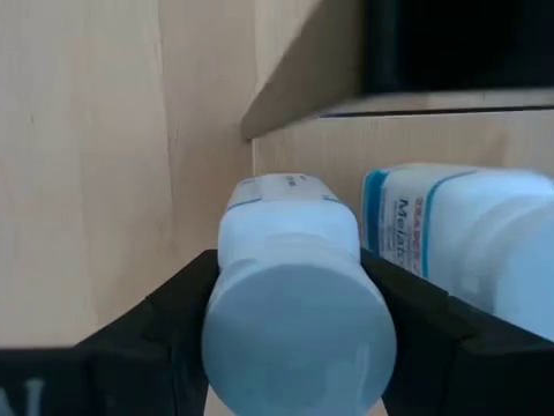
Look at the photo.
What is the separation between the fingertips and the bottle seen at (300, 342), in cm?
4.0

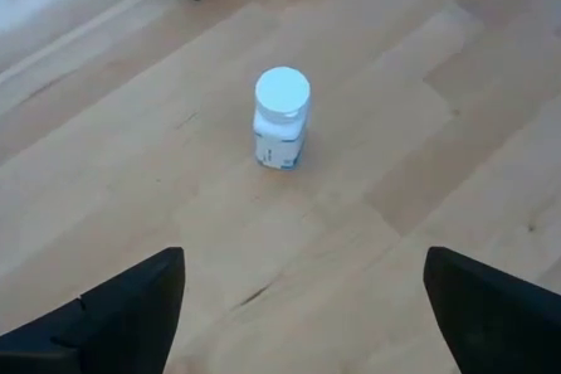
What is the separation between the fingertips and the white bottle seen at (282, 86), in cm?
21.1

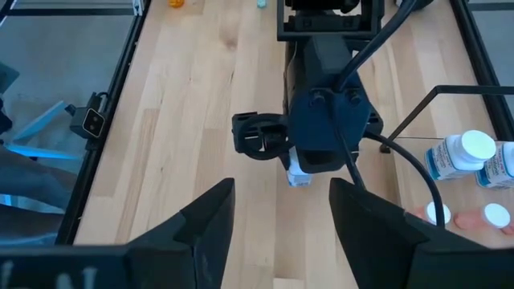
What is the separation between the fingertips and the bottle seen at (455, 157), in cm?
33.8

